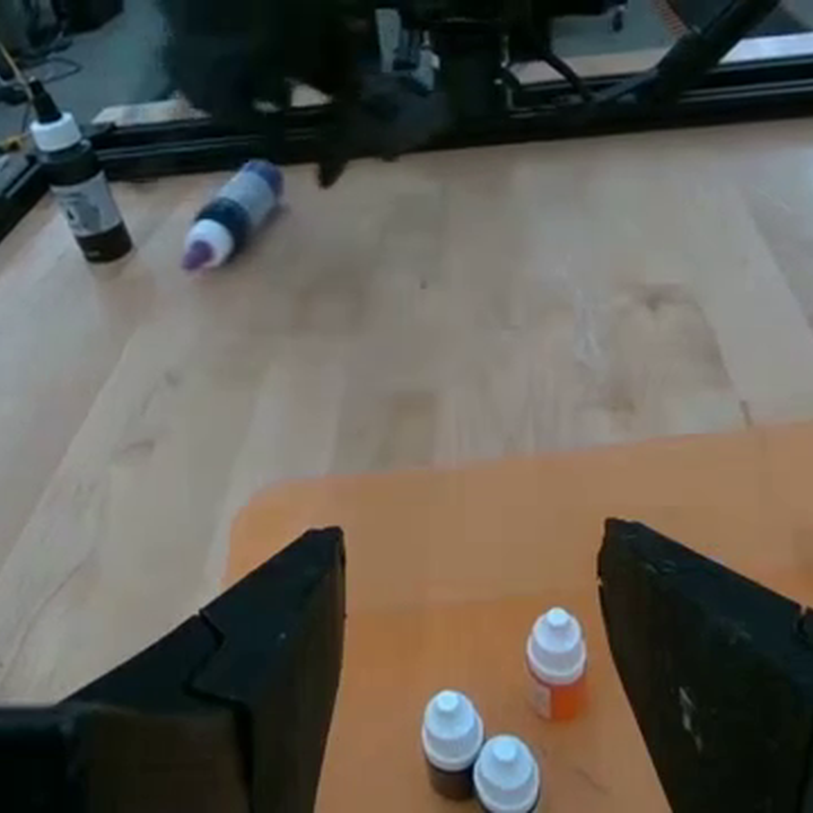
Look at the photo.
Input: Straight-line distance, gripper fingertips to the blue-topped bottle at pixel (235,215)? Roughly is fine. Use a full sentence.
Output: The distance separating the blue-topped bottle at pixel (235,215) from the fingertips is 43 cm.
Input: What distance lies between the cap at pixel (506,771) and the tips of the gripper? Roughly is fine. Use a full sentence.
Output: Measured at the fingertips, my distance to the cap at pixel (506,771) is 11 cm.
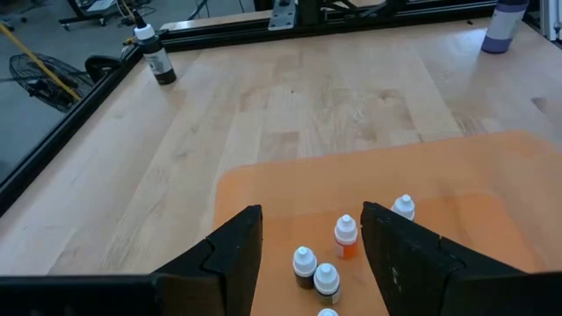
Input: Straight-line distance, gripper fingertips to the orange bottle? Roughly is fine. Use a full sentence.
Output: The distance separating the orange bottle from the fingertips is 11 cm.
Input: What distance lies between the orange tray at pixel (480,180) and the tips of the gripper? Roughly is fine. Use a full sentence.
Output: Measured at the fingertips, my distance to the orange tray is 24 cm.
